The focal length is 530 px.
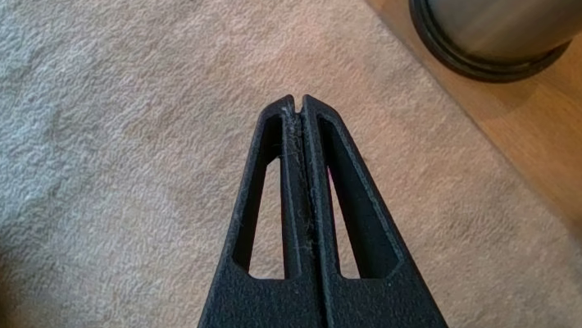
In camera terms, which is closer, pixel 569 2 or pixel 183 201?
pixel 569 2

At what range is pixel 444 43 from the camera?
0.733 metres

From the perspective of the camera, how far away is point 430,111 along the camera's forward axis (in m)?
0.737

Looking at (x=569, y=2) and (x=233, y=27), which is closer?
(x=569, y=2)

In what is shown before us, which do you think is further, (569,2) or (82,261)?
(82,261)

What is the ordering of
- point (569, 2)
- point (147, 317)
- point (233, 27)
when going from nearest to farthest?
1. point (569, 2)
2. point (147, 317)
3. point (233, 27)

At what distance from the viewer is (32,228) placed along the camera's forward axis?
665 mm

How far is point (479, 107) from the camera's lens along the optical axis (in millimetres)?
745

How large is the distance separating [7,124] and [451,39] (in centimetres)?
60.4

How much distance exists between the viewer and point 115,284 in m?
0.664

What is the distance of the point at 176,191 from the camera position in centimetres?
68.8

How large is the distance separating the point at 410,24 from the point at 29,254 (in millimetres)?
596

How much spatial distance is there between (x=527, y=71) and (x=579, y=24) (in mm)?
143

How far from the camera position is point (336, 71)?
0.733 metres

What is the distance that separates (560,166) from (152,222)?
54.7cm

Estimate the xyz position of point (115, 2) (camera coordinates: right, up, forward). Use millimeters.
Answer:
(-245, 224, 718)

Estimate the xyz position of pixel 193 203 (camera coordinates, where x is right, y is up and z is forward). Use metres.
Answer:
(-0.127, -0.052, 0.688)

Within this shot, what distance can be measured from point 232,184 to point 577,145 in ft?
1.541

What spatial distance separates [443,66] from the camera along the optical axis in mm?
750

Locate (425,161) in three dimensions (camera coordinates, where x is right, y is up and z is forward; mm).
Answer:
(176, 3, 725)

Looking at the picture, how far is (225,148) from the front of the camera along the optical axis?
703 mm

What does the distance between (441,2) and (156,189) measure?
445 millimetres

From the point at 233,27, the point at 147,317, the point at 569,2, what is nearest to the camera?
the point at 569,2
